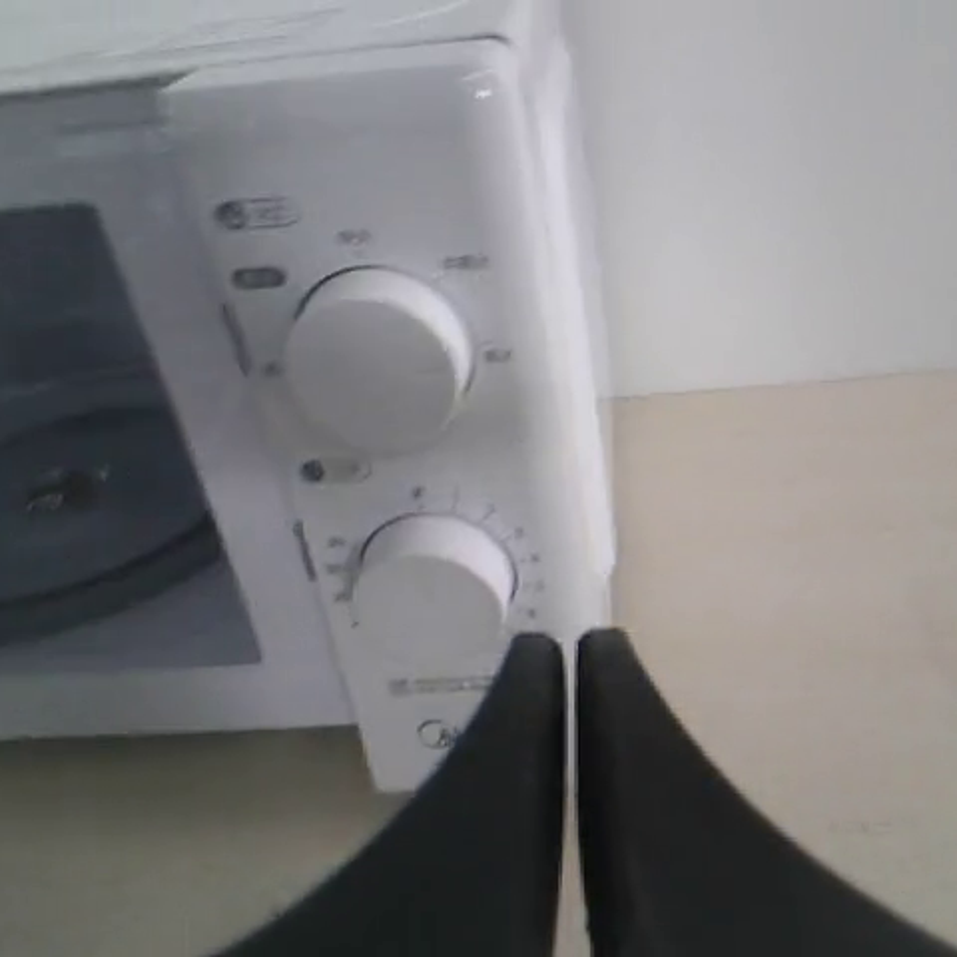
[request] Give me the side offset to the microwave at pixel (x=276, y=427), measured from the fingertips. In millimetres, please. A rough figure will do. Leave out the unit. Use signs: + is right.
[reply] -76
[request] Tell me the distance from the viewpoint to the microwave at pixel (x=276, y=427). In millimetres, please. A rough figure will do. Leave out the unit.
[reply] 262
